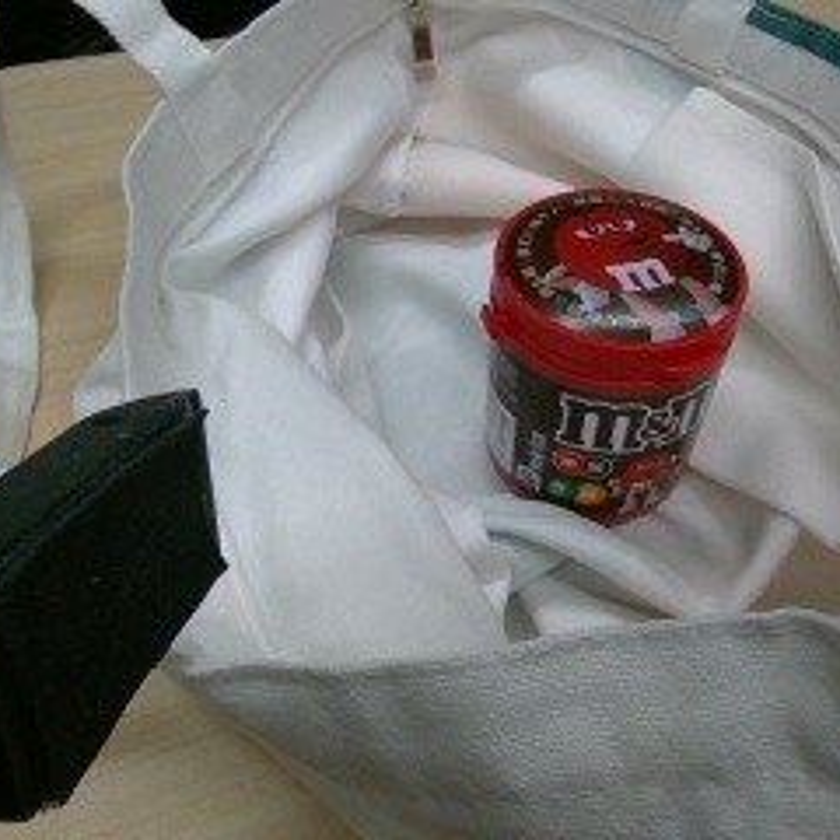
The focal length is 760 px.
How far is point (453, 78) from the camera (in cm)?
33.2
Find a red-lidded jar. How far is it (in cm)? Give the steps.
Pixel: (614, 351)
Edges: (482, 311), (711, 388)
Span in the image = √((711 - 482)² + (388 - 311)²) = 242 px
Real span ≈ 6.0 cm
Distance = focal length × real span / span in the image = 760 × 6.0 / 242 = 18.8 cm
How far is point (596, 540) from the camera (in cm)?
19.1
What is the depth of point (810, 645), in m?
0.103
